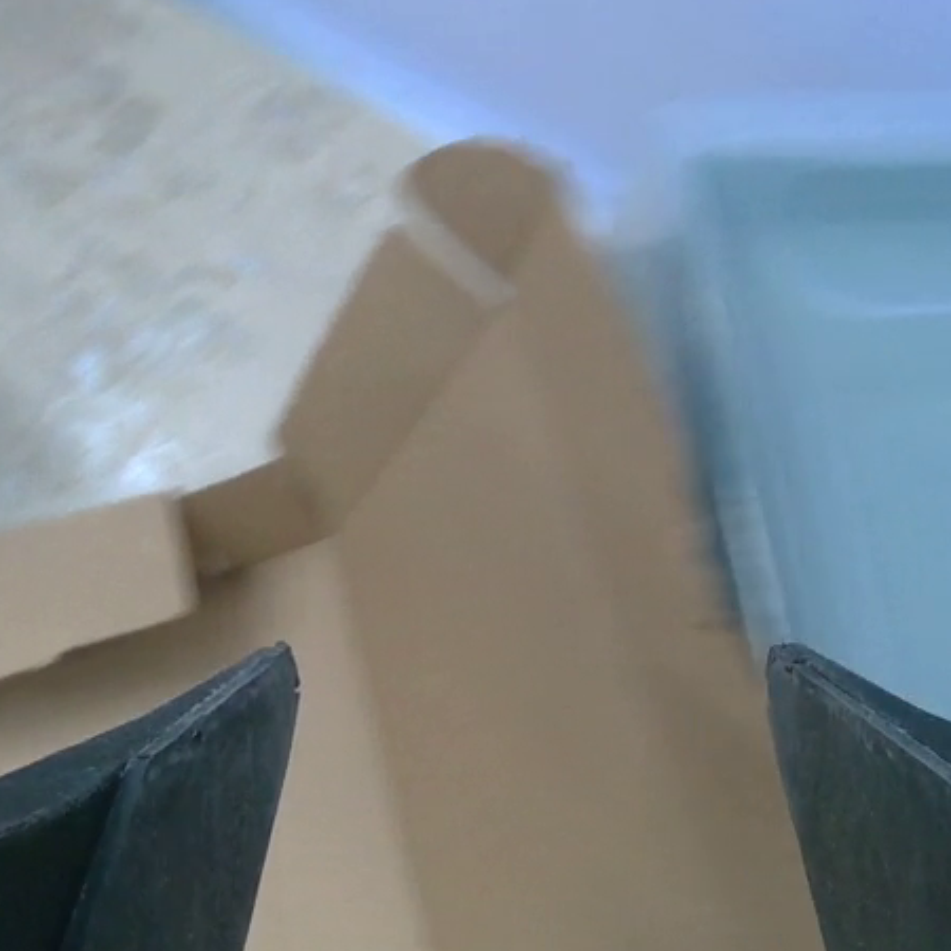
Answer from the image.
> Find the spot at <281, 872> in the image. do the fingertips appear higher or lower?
Higher.
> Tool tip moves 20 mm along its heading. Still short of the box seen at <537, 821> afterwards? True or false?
True.
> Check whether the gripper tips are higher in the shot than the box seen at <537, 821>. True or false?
True.
